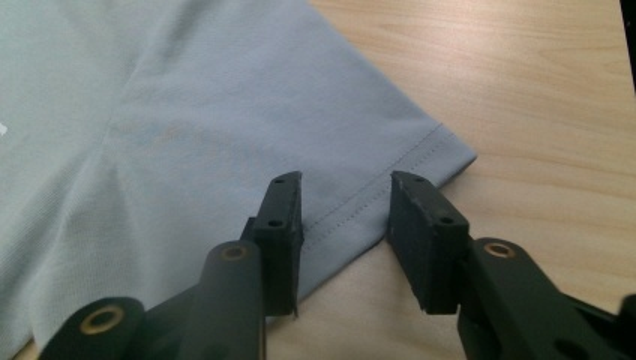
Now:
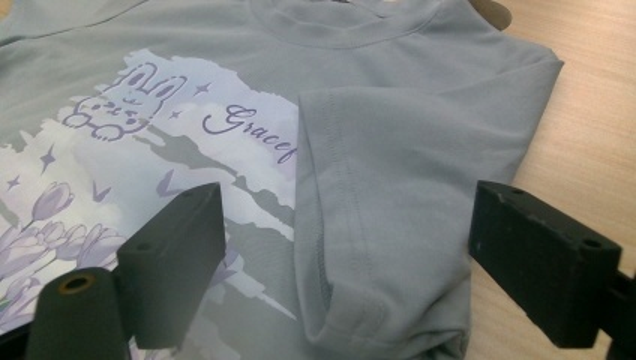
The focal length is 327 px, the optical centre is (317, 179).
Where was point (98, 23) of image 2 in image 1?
out of view
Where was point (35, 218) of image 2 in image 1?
out of view
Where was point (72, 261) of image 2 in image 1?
out of view
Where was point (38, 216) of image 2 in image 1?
out of view
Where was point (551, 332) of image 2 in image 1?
on the gripper
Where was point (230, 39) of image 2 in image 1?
out of view
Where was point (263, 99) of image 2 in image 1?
out of view
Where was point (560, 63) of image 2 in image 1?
out of view
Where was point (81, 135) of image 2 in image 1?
out of view
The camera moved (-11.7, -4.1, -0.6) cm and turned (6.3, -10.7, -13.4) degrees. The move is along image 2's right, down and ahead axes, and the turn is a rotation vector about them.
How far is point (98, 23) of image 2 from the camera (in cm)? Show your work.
Same point in image 1: out of view, so can't triangulate
Estimated depth ≈ 27.7 cm
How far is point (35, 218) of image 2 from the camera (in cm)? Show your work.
Same point in image 1: out of view, so can't triangulate
Estimated depth ≈ 17.0 cm
